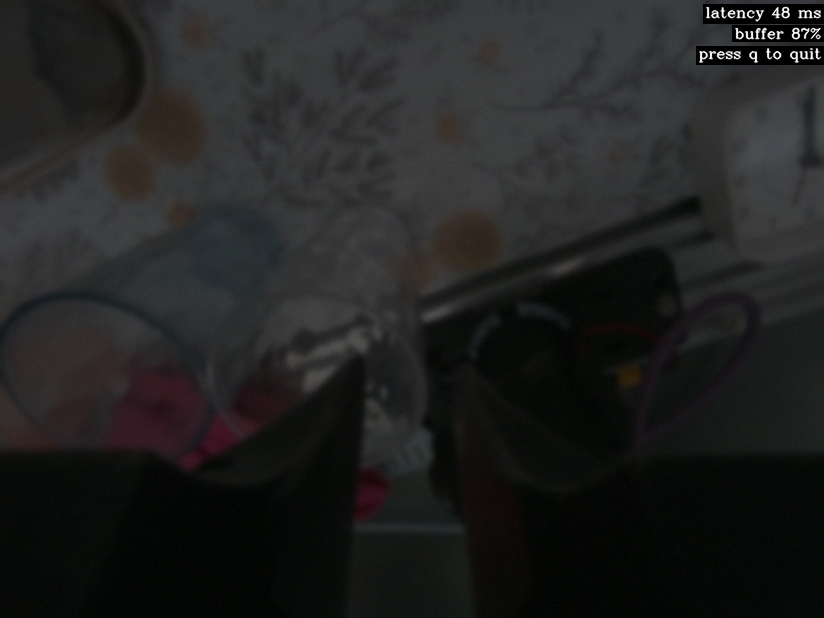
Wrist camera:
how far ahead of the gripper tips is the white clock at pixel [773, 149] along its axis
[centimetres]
In the pointing direction, the distance still to close between the jaws and the white clock at pixel [773, 149] is 13.6 centimeters.
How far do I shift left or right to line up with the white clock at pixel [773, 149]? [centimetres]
For the fingers to line up with the white clock at pixel [773, 149], the hand should shift 17.6 centimeters to the right.
